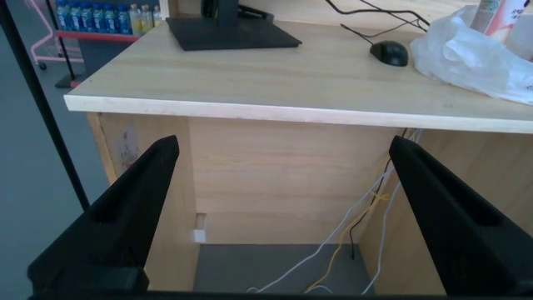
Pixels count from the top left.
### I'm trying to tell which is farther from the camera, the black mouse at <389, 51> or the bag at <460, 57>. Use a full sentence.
Comparing the bag at <460, 57> and the black mouse at <389, 51>, the more distant object is the black mouse.

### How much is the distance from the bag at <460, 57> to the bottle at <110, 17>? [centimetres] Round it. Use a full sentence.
The bag at <460, 57> and the bottle at <110, 17> sit about 178 cm from each other.

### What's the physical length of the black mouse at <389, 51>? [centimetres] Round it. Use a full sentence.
The longest side of the black mouse at <389, 51> is approximately 7 cm.

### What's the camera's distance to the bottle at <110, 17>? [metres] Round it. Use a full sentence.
In camera coordinates, the bottle at <110, 17> has a depth of 1.54 m.

